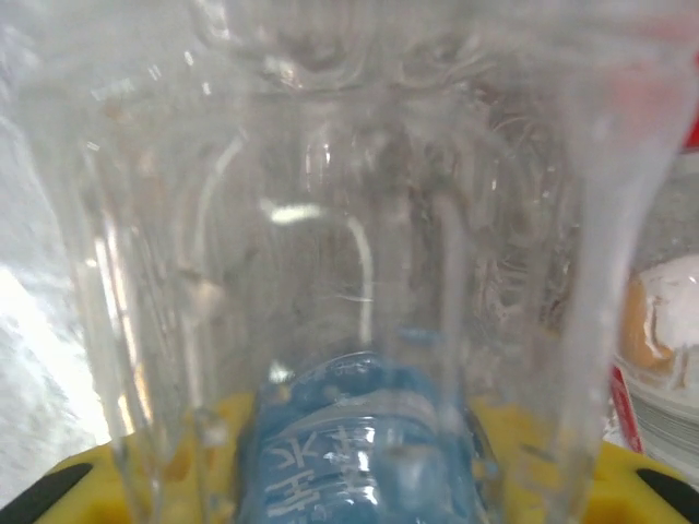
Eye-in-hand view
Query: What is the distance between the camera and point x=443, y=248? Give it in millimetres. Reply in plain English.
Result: Point x=443, y=248 appears at a camera distance of 106 mm.
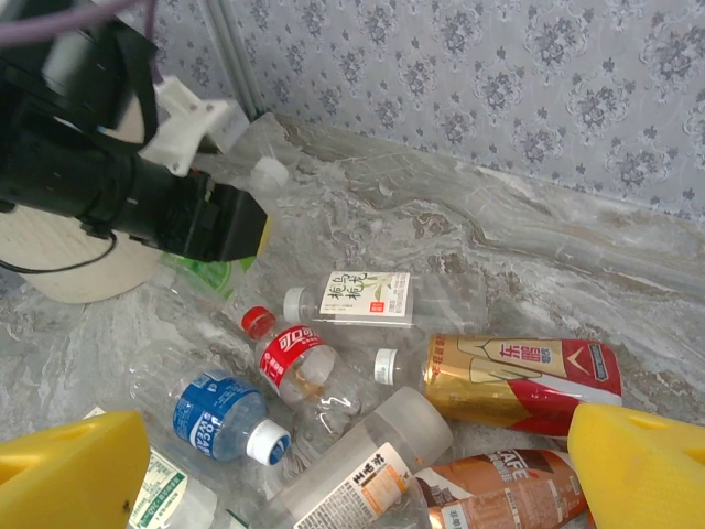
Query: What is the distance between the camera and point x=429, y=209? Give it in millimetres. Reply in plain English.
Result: Point x=429, y=209 appears at a camera distance of 552 mm.
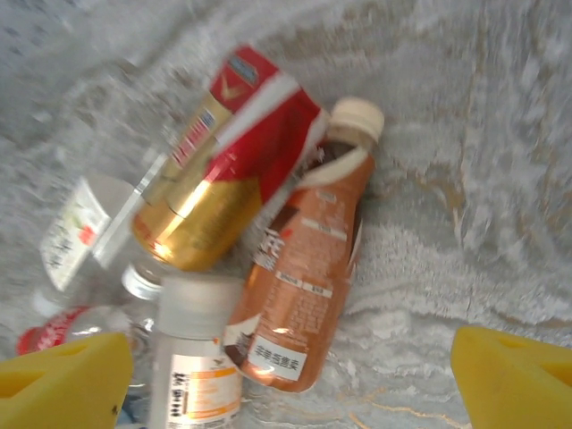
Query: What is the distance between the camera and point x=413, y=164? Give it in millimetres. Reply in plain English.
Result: Point x=413, y=164 appears at a camera distance of 213 mm.
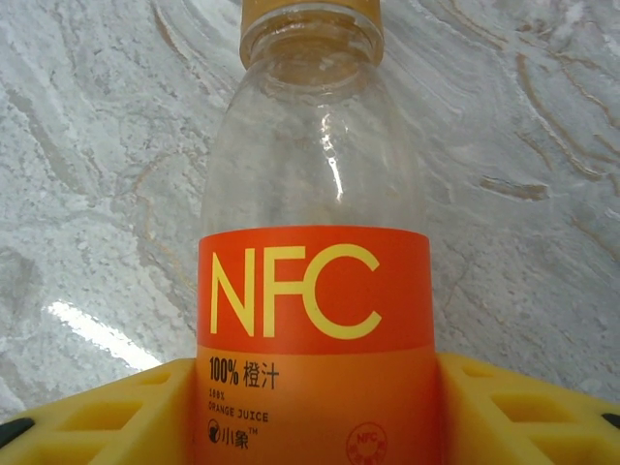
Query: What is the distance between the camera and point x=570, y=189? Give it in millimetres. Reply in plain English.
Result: Point x=570, y=189 appears at a camera distance of 131 mm.
